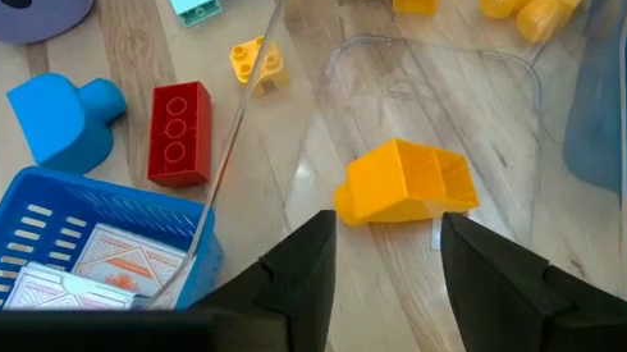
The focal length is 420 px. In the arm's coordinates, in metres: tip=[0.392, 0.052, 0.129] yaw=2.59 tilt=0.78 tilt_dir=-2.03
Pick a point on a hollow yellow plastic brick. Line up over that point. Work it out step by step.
Hollow yellow plastic brick: at (408, 184)
Where the gripper would land: (391, 290)
Gap right in the image ≈ 0.010 m
Gap up in the image ≈ 0.041 m
Image right, in the arm's axes = (cos(yaw), sin(yaw)) = (cos(2.59), sin(2.59)) = (-0.852, 0.524)
Image up, in the arm's axes = (-sin(yaw), cos(yaw)) = (-0.524, -0.852)
Move = gap right × image right + gap up × image up = 0.010 × (-0.852, 0.524) + 0.041 × (-0.524, -0.852) = (-0.030, -0.030) m
Target = tip + move = (0.392, 0.052) + (-0.030, -0.030) = (0.362, 0.022) m
Distance to move = √((-0.030)² + (-0.030)²) = 0.042 m
Lined up before the move (within 0.02 m)? 0.042 ≥ 0.02, so no
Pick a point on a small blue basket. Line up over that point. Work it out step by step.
Small blue basket: at (53, 206)
Where the gripper would land: (391, 290)
Gap right in the image ≈ -0.188 m
Gap up in the image ≈ 0.040 m
Image right, in the arm's axes = (cos(yaw), sin(yaw)) = (cos(2.59), sin(2.59)) = (-0.852, 0.524)
Image up, in the arm's axes = (-sin(yaw), cos(yaw)) = (-0.524, -0.852)
Move = gap right × image right + gap up × image up = -0.188 × (-0.852, 0.524) + 0.040 × (-0.524, -0.852) = (0.139, -0.133) m
Target = tip + move = (0.392, 0.052) + (0.139, -0.133) = (0.531, -0.081) m
Distance to move = √(0.139² + (-0.133)²) = 0.192 m
Lined up before the move (within 0.02 m)? 0.192 ≥ 0.02, so no
